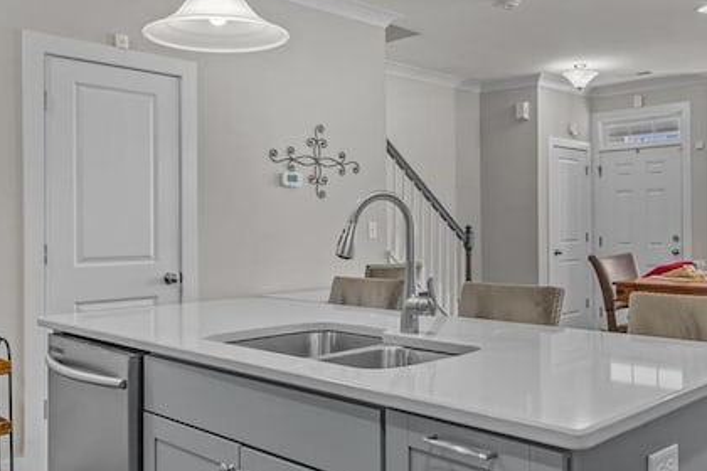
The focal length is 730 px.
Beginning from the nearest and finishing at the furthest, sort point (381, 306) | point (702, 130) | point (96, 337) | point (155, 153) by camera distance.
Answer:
point (96, 337) < point (381, 306) < point (155, 153) < point (702, 130)

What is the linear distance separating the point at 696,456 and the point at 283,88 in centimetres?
355

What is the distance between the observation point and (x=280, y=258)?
4.47m

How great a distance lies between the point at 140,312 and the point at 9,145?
131 cm

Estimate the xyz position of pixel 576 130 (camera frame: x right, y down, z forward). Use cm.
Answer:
(240, -113, 769)

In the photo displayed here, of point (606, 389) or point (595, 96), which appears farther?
point (595, 96)

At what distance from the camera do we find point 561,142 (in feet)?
24.3

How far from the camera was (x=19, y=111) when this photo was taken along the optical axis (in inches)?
133

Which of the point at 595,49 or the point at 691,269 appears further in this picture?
the point at 595,49

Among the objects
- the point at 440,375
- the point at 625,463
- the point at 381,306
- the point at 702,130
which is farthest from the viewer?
the point at 702,130

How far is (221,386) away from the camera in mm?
1747

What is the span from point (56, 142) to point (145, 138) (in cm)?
47

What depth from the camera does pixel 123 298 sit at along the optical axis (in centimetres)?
376

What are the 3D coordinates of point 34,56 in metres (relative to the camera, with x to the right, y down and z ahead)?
(-1.46, -0.82, 3.41)

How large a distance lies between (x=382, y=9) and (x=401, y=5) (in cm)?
13

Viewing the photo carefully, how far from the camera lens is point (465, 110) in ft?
24.5

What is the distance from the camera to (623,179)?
25.2 feet

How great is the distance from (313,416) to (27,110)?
2533mm

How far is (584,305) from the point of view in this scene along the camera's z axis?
25.4 ft

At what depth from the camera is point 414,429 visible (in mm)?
1307

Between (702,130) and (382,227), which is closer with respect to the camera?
(382,227)

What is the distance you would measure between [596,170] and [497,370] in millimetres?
6903

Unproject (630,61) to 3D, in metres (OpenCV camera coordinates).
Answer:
(2.51, -1.58, 6.43)
